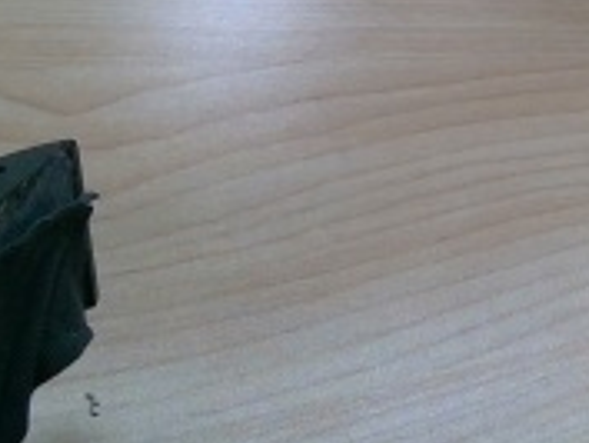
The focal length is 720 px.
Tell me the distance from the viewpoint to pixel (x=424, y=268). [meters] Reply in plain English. The distance between the camera and pixel (x=424, y=268) comes out to 0.150 m.
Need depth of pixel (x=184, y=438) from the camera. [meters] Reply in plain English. From where the picture was taken, pixel (x=184, y=438) is about 0.120 m away.
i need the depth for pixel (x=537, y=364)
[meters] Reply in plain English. The depth at pixel (x=537, y=364) is 0.140 m.
